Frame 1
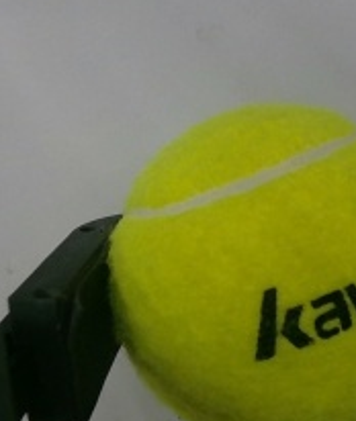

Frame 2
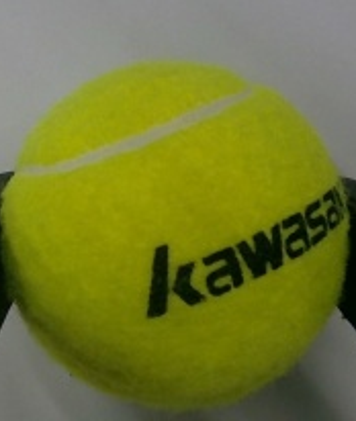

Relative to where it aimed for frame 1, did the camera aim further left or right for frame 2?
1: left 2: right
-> 2
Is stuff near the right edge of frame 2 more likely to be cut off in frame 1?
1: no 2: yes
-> 2
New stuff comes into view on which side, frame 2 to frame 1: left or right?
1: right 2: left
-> 2
